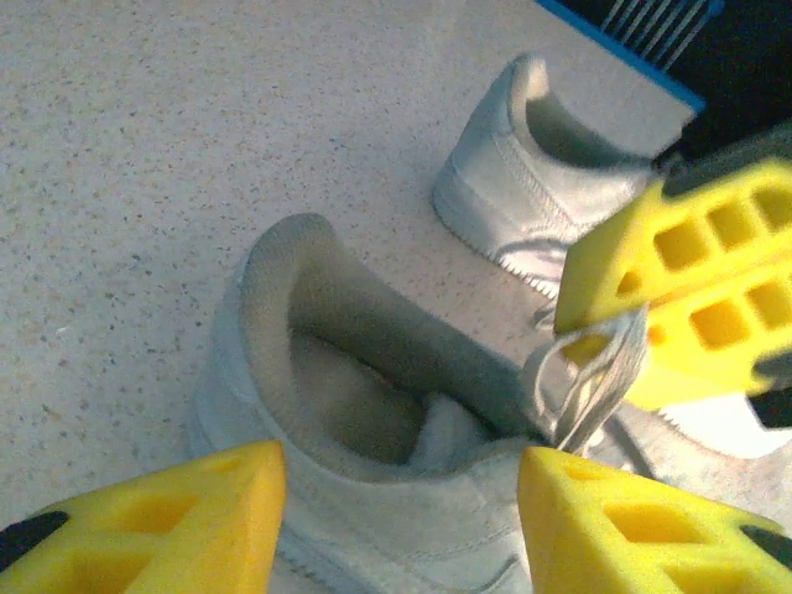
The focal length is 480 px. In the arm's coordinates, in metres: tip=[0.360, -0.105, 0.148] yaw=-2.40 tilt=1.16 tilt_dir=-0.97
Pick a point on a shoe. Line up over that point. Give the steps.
Shoe: at (529, 178)
Spot straight below the gripper: (339, 537)
Error right in the picture: about 0.097 m
Error up in the picture: about 0.202 m
Picture right, in the arm's axes = (cos(yaw), sin(yaw)) = (cos(-2.40), sin(-2.40)) = (-0.737, -0.675)
Picture up, in the arm's axes = (-sin(yaw), cos(yaw)) = (0.675, -0.737)
Move = error right * picture right + error up * picture up = 0.097 * (-0.737, -0.675) + 0.202 * (0.675, -0.737) = (0.065, -0.214) m
Target = tip + move = (0.360, -0.105) + (0.065, -0.214) = (0.425, -0.319) m
Distance to move = sqrt(0.065^2 + (-0.214)^2) = 0.224 m
Lined up before the move (within 0.02 m)? 0.224 >= 0.02, so no
